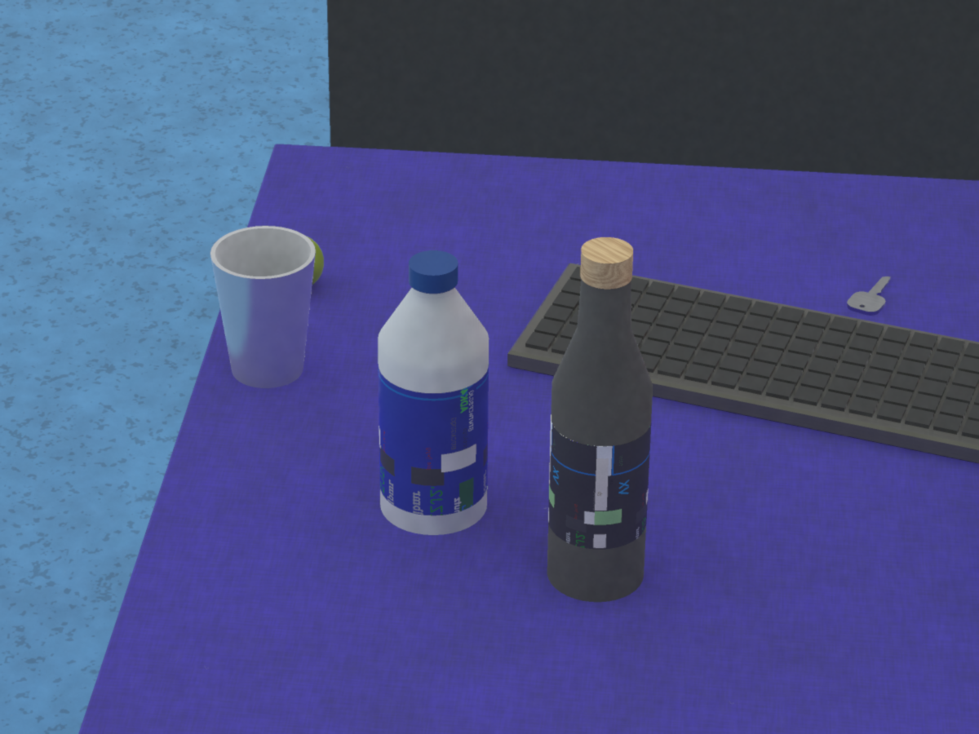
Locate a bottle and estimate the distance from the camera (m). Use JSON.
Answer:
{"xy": [600, 438], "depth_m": 1.665}

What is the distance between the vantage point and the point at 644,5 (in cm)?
252.1

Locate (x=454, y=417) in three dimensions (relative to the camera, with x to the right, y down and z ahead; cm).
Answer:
(-2.1, 3.1, 174.2)

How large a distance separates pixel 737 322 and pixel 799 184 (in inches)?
9.42

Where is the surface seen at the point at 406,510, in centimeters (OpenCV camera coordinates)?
(-5.2, 9.0, 178.2)

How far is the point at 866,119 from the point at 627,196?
477 millimetres

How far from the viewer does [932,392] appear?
1.900 m

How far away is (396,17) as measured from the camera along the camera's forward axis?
8.365ft

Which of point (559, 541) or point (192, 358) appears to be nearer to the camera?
point (559, 541)

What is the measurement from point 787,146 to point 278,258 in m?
0.781

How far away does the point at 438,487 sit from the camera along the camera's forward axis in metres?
1.768

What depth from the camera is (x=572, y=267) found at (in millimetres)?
2039

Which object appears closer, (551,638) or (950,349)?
(551,638)

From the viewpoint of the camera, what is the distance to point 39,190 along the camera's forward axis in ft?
11.383

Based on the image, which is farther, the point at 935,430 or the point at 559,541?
the point at 935,430

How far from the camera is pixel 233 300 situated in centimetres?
188.8

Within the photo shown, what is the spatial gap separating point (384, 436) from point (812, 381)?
0.318 metres

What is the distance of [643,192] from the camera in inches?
85.18
